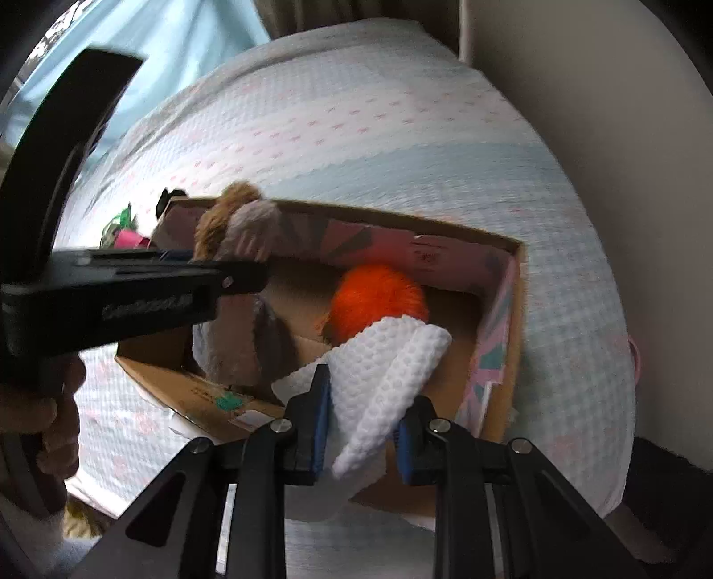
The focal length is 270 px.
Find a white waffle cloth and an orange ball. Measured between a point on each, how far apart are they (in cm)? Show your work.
White waffle cloth: at (388, 361), depth ≈ 11.2 cm
Orange ball: at (379, 299), depth ≈ 19.2 cm
Gap across the image ≈ 2.6 cm
Depth gap = 19.2 − 11.2 = 8.0 cm
Total distance = √(gap across the image² + depth gap²) = √(2.6² + 8.0²) = 8.4 cm
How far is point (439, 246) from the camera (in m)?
0.17
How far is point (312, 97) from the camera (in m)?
0.35
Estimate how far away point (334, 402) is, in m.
0.11
